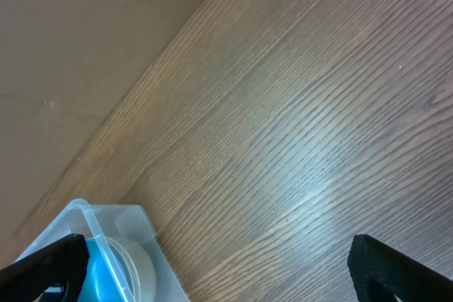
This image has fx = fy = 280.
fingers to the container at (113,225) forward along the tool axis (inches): 11.9
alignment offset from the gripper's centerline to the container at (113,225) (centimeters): left 17.5, down 24.4
